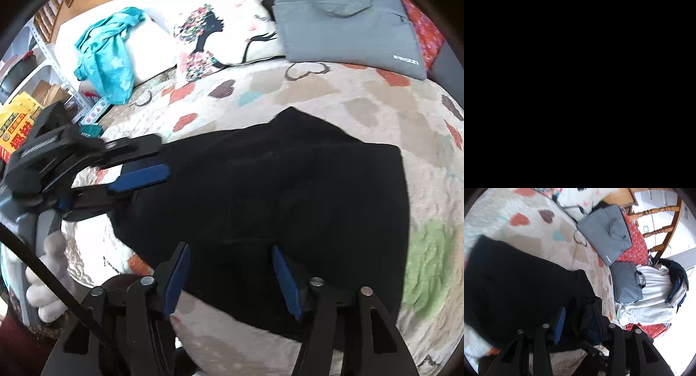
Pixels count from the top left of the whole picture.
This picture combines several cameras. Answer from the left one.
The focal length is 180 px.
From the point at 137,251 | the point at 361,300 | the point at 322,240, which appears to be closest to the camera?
the point at 361,300

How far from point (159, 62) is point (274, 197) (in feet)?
2.402

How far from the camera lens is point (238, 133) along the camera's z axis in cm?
20.5

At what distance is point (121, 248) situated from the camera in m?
0.239

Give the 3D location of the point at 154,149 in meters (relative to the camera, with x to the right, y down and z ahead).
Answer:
(-0.055, -0.028, 0.120)

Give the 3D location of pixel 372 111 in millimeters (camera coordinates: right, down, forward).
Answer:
(199, -112, 181)

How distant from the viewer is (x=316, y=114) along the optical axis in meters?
0.216

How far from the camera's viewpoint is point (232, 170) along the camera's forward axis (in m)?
0.178

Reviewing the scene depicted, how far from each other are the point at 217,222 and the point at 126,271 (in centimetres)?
18.9

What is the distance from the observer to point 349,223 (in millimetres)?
119

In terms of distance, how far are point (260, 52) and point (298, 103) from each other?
25.1 centimetres

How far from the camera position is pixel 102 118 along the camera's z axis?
53.3cm

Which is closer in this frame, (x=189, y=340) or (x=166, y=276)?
(x=166, y=276)

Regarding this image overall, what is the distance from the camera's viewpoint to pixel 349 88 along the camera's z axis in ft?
0.736

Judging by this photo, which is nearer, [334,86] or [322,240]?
[322,240]

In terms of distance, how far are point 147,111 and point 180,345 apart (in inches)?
22.70

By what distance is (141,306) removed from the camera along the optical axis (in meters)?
0.053

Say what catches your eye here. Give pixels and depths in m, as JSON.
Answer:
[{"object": "black pants", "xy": [291, 188], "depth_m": 0.150}]
